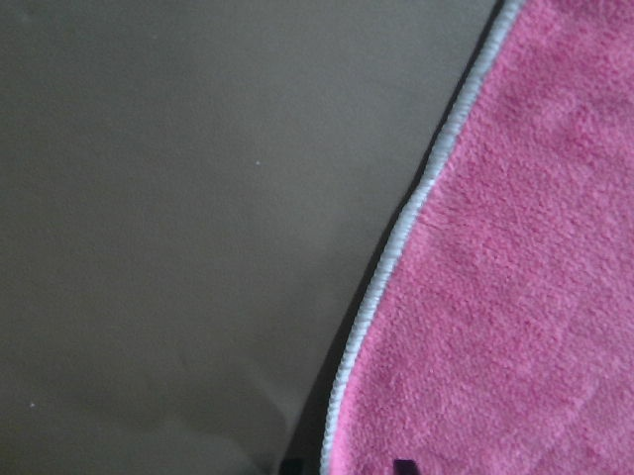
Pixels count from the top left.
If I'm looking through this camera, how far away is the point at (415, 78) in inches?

about 6.3 inches

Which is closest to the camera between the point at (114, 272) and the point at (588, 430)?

the point at (114, 272)

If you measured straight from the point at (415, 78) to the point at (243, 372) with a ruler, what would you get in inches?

about 4.6 inches

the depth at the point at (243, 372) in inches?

about 6.3 inches

